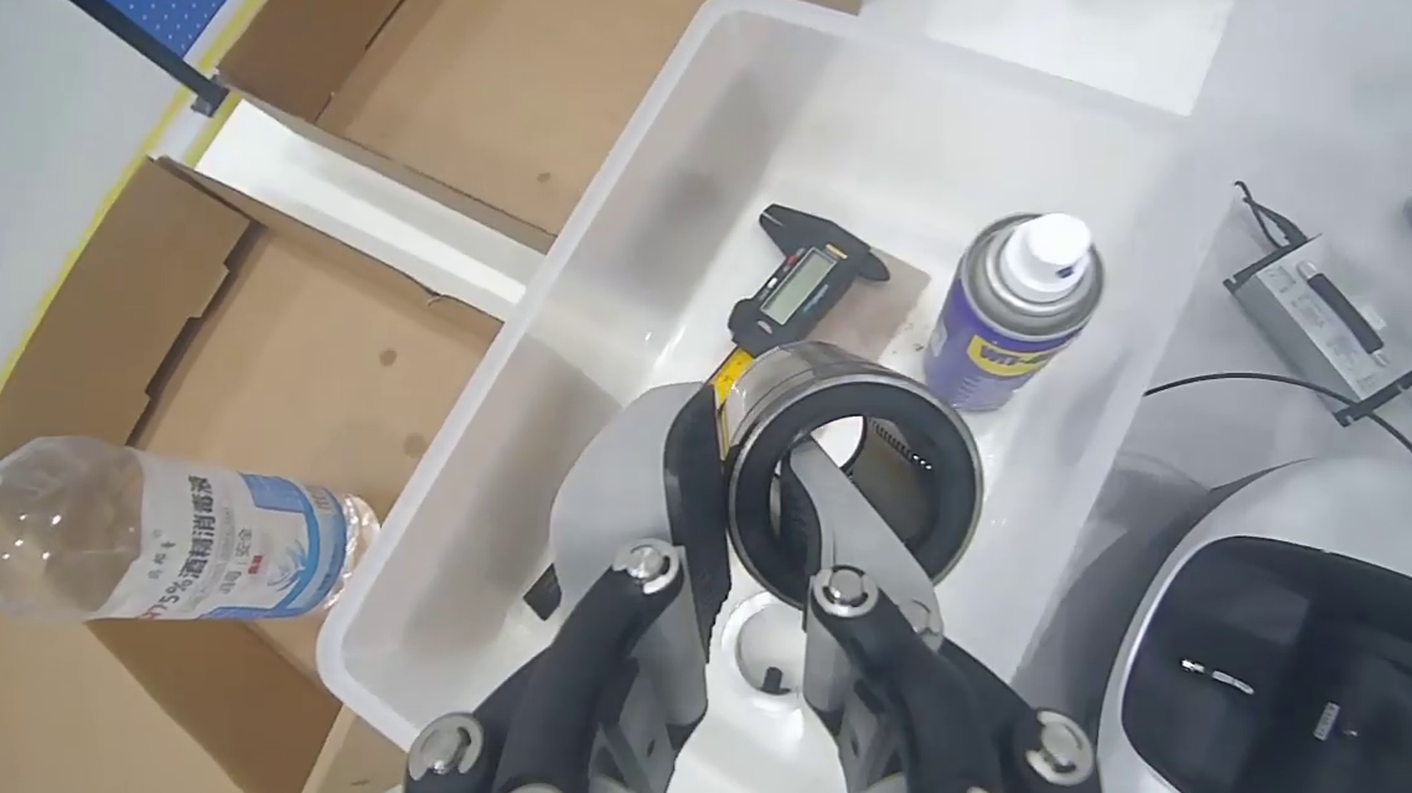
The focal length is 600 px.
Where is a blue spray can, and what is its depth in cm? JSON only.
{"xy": [1025, 288], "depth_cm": 17.2}
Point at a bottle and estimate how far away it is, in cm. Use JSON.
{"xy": [238, 556], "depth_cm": 22.8}
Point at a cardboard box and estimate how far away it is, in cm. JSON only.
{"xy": [139, 765], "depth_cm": 24.2}
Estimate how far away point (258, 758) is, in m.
0.239
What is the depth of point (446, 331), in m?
0.330
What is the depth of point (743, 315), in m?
0.282
